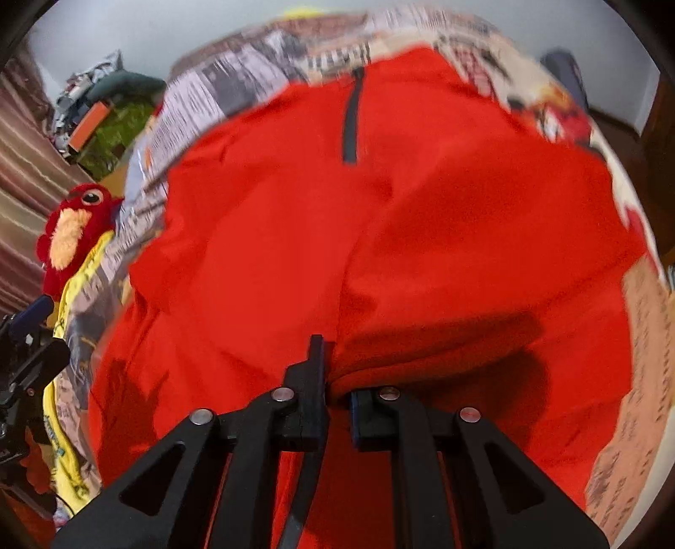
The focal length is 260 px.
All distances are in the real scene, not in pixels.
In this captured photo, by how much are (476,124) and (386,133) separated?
2.74 inches

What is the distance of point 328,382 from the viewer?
87mm

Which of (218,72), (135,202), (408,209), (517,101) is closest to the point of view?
(408,209)

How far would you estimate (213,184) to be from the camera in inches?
9.55

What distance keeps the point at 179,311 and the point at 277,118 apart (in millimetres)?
207

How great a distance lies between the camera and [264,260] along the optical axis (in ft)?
0.548

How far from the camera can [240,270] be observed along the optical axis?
0.170m

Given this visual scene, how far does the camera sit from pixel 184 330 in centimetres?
16.7

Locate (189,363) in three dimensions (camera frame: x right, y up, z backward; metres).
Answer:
(-0.096, -0.057, -0.152)

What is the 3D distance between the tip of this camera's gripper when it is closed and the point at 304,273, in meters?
0.050

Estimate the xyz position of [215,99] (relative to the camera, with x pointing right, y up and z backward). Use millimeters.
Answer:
(-176, 278, -303)

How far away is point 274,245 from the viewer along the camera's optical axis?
169 mm

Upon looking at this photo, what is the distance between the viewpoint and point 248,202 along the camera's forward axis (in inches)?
7.87

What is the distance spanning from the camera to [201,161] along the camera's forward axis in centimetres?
26.5

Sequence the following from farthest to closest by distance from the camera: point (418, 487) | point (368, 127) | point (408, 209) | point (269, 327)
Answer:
point (368, 127) > point (269, 327) > point (408, 209) > point (418, 487)

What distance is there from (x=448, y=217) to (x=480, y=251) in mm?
20

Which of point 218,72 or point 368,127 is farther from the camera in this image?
point 218,72

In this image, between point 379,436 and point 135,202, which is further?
point 135,202

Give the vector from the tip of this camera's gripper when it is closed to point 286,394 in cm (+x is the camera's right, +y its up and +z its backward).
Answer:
(-1.5, 0.0, 5.4)

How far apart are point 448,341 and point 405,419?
3.1 cm

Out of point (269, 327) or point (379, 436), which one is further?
point (269, 327)

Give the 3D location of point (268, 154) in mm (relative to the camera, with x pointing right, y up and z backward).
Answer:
(-55, 112, -211)

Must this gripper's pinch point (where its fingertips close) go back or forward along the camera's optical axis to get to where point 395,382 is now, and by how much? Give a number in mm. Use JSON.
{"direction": "back", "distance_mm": 49}

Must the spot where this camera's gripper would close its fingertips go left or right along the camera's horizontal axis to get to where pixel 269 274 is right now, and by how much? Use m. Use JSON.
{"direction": "left", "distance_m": 0.039}

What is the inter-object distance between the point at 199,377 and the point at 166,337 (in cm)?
5.6

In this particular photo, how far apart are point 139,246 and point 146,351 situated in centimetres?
24.4

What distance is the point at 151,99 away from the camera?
999mm
